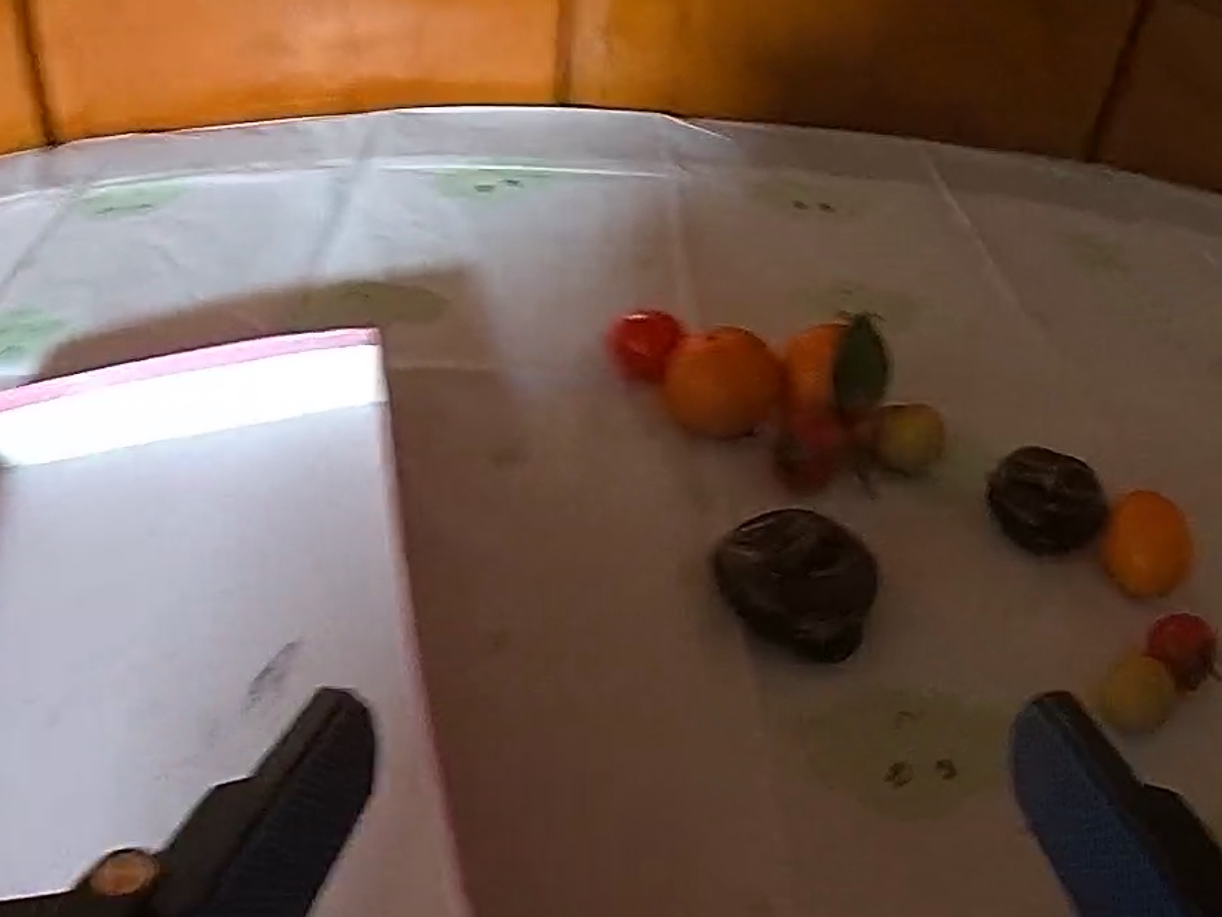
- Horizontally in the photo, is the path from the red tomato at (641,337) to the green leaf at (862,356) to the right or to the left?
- Right
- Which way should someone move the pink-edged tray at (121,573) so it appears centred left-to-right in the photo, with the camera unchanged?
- Right
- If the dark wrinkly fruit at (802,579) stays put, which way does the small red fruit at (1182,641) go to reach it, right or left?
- Left
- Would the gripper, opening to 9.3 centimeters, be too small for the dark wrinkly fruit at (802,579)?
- Nope
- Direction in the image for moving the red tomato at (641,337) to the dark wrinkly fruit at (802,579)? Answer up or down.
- Down
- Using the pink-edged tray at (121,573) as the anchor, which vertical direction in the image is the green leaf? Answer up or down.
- Up
